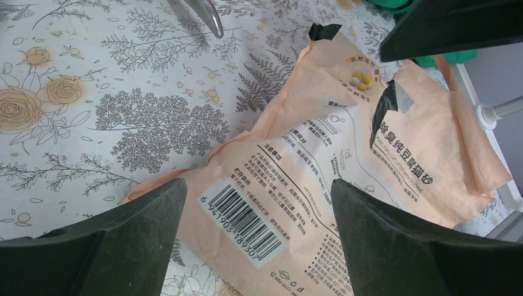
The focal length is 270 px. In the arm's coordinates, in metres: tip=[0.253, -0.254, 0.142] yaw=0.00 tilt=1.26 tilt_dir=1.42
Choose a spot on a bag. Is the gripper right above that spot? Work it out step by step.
Bag: pixel (258, 227)
Going straight down, the gripper lands at: (225, 201)
Offset right in the image ~ 0.026 m
Offset up in the image ~ -0.019 m
Image right, in the arm's axes = (cos(yaw), sin(yaw)) = (cos(0.00), sin(0.00)) = (1.000, 0.000)
Image up, in the arm's axes = (-sin(yaw), cos(yaw)) = (0.000, 1.000)
Move = offset right * image right + offset up * image up = 0.026 * (1.000, 0.000) + (-0.019) * (0.000, 1.000) = (0.026, -0.019) m
New position = tip + move = (0.253, -0.254) + (0.026, -0.019) = (0.279, -0.273) m
Length of the move = sqrt(0.026**2 + (-0.019)**2) = 0.032 m
Lined up (within 0.02 m)? 0.032 >= 0.02, so no
